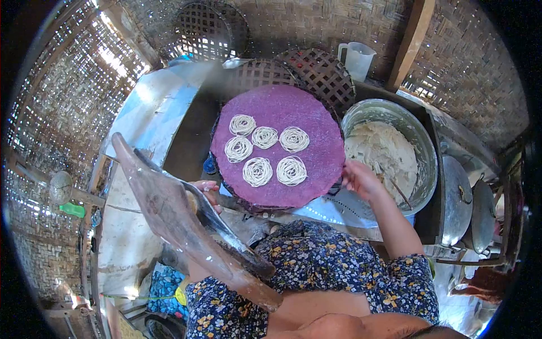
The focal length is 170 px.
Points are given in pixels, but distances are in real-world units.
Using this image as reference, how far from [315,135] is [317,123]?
1.60 inches

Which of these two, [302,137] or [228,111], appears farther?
[228,111]

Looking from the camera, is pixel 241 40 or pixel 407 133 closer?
pixel 407 133

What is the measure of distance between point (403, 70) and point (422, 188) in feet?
1.502

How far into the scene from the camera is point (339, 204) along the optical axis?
23.26 inches

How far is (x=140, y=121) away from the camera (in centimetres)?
56.5

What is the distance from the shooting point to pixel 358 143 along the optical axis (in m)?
0.632

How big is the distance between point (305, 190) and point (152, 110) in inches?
26.39

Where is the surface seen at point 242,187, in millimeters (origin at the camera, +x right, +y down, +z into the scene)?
(-72, 44, 435)

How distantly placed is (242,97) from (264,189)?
0.311 m

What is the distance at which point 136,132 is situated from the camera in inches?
21.52

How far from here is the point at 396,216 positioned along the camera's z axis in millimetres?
300

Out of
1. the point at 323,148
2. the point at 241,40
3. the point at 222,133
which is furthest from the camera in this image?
the point at 241,40

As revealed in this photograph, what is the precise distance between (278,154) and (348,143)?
1.117 ft

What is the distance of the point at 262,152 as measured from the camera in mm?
465

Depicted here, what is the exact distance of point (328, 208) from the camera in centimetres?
59.2

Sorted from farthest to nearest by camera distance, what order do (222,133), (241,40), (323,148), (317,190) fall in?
(241,40), (222,133), (323,148), (317,190)

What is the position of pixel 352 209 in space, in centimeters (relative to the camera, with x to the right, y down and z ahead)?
(30.1, 14.3, 57.9)

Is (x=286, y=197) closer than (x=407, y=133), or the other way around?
(x=286, y=197)

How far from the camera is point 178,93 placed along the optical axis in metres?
0.565

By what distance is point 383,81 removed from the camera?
630 mm

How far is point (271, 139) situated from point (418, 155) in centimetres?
60.0

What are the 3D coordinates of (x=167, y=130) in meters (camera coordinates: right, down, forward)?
(-0.359, -0.138, 0.509)
